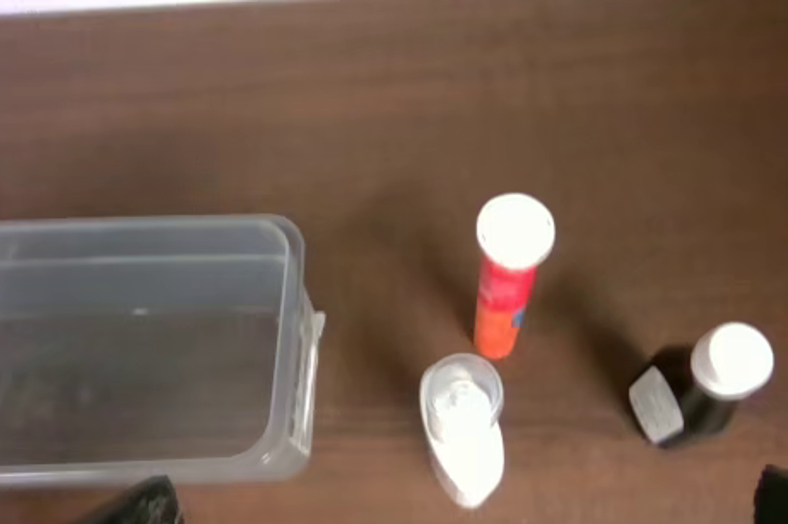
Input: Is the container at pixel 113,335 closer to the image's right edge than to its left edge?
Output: no
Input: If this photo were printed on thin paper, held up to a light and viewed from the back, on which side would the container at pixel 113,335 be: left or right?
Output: right
